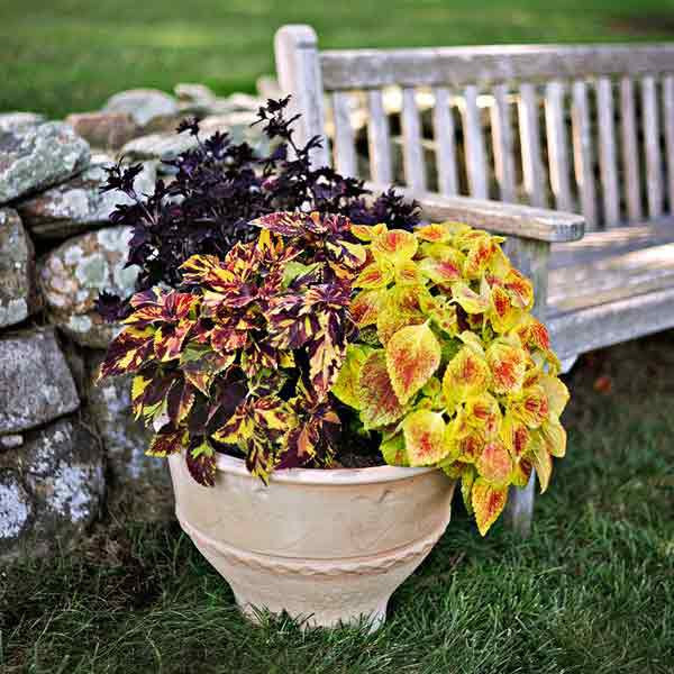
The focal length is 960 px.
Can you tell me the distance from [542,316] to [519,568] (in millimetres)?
644

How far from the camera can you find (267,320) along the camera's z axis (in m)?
1.86

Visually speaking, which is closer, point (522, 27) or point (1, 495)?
point (1, 495)

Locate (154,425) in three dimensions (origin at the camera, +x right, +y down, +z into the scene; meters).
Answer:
(-0.39, 0.19, 2.03)

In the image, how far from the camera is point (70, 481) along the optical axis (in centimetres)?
247

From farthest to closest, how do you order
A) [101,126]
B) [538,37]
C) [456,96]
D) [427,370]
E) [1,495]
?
[538,37]
[456,96]
[101,126]
[1,495]
[427,370]

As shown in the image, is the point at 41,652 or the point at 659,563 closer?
the point at 41,652

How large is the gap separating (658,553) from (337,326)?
1.25 metres

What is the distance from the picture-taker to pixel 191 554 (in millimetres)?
2443

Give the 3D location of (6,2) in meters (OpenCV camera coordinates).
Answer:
(-2.45, -2.48, 7.08)

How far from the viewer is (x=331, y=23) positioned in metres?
7.38

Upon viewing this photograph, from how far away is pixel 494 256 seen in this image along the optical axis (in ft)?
6.81

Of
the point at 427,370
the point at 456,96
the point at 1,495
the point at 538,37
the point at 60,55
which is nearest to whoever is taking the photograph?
the point at 427,370

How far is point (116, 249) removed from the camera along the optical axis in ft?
8.11

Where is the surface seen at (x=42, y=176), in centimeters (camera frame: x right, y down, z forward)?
(-74, -40, 239)

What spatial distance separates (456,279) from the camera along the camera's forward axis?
199 cm

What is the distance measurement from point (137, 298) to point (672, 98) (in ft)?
8.13

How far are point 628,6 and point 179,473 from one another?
847cm

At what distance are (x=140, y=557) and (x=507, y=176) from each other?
1717 millimetres

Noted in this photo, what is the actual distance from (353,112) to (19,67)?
5.59ft

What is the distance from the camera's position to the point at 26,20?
646cm

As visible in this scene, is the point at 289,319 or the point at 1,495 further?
the point at 1,495

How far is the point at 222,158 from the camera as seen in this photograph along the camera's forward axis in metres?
2.30
